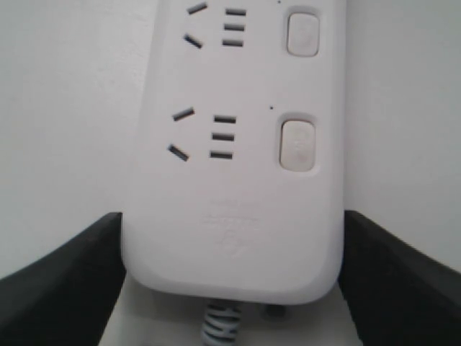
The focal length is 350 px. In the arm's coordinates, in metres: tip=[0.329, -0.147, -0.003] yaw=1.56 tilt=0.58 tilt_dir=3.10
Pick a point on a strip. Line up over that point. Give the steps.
Strip: at (238, 181)
Where the gripper would land: (234, 251)
Offset right in the image ≈ 0.001 m
Offset up in the image ≈ 0.022 m
Image right, in the arm's axes = (cos(yaw), sin(yaw)) = (cos(1.56), sin(1.56)) = (0.011, 1.000)
Image up, in the arm's axes = (-sin(yaw), cos(yaw)) = (-1.000, 0.011)
Move = offset right · image right + offset up · image up = 0.001 · (0.011, 1.000) + 0.022 · (-1.000, 0.011) = (-0.022, 0.001) m
Goal = tip + move = (0.329, -0.147) + (-0.022, 0.001) = (0.307, -0.146) m
Distance to move = √((-0.022)² + 0.001²) = 0.022 m
Lined up to begin with (within 0.02 m)? 0.022 ≥ 0.02, so no
